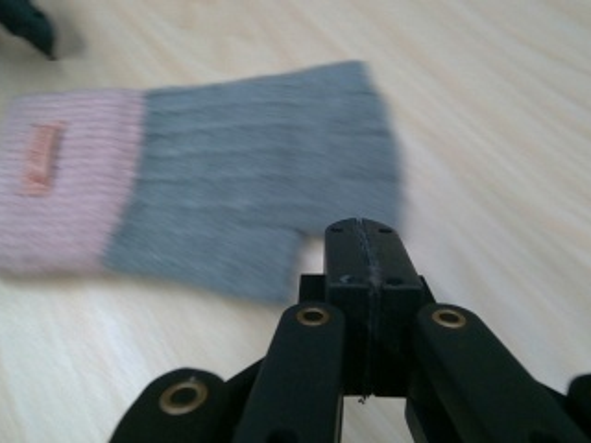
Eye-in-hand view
If you measured straight from the point at (462, 30) to the point at (23, 261) with a ruler, what would you get (cm)?
Around 21.6 cm.

Please report the distance between the lens and the point at (34, 150). Measure in cm.
The point at (34, 150) sits about 15.5 cm away.

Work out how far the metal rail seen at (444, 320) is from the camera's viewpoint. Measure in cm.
No metal rail in view, so I can't say.

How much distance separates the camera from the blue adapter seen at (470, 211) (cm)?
I don't see any blue adapter in this image.

